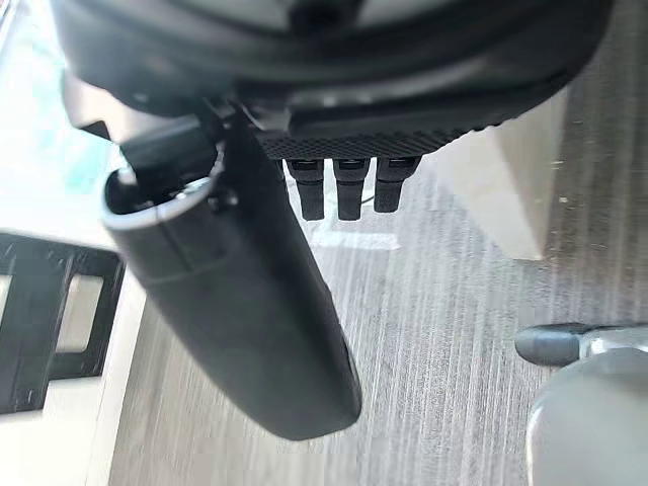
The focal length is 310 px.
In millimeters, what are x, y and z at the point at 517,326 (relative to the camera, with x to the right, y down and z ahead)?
(355, 150, 572)

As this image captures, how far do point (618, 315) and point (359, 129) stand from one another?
2.108 feet

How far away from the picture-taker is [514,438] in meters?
0.545

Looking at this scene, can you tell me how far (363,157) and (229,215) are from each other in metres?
0.053

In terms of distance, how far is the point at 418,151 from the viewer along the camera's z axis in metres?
0.087

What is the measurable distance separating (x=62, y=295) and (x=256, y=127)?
55.26 inches

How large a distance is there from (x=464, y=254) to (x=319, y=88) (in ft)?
2.206

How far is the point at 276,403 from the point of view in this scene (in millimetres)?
71

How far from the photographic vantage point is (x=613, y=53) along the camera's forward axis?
544mm

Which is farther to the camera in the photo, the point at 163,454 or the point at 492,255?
the point at 163,454

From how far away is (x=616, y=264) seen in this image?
500mm

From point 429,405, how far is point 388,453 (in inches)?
5.98

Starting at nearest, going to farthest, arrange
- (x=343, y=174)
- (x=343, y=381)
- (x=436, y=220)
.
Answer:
(x=343, y=381)
(x=343, y=174)
(x=436, y=220)

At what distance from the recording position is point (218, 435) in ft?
3.373

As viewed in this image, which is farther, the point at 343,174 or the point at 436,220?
the point at 436,220

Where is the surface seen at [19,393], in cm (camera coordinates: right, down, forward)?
(-99.4, 47.4, 96.0)

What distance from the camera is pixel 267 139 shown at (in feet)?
0.225

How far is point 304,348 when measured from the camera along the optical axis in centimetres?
6.7

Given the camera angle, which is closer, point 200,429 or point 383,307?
point 383,307

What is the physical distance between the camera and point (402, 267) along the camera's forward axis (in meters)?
0.737

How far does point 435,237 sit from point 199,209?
2.302 feet

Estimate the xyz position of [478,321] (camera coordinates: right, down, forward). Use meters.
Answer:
(0.301, 0.151, 0.614)

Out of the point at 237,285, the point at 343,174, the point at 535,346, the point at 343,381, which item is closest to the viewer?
the point at 237,285
